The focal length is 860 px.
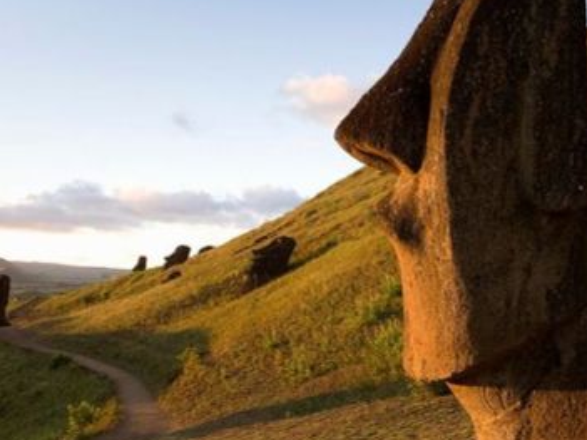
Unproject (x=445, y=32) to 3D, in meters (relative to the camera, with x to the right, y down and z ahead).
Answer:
(1.29, -1.58, 7.09)

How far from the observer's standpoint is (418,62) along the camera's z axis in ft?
23.1

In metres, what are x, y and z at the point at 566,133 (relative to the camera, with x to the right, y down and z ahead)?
(2.17, -0.69, 6.68)

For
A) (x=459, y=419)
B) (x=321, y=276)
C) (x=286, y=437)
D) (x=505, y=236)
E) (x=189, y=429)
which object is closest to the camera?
(x=505, y=236)

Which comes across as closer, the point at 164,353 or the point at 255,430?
the point at 255,430

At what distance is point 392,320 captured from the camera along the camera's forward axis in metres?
23.6

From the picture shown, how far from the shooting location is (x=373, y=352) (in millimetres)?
21524

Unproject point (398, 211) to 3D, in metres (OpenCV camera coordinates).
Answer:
(0.88, -0.08, 7.08)

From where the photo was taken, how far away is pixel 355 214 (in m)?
55.4

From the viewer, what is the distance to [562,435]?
6952 millimetres

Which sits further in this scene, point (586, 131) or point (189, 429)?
point (189, 429)

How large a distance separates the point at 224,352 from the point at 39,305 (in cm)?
5116

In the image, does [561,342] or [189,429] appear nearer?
[561,342]

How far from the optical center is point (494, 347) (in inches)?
265

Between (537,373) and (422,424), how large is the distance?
21.0 feet

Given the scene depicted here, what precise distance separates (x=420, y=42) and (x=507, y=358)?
8.84ft

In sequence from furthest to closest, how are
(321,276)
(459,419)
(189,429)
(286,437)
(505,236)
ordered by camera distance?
(321,276) > (189,429) > (286,437) > (459,419) > (505,236)

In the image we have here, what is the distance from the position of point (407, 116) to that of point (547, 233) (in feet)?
4.79

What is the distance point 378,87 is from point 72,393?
25110mm

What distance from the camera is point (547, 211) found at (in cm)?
660

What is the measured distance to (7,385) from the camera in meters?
35.5

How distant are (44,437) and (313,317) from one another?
29.4 feet

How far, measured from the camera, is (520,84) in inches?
262
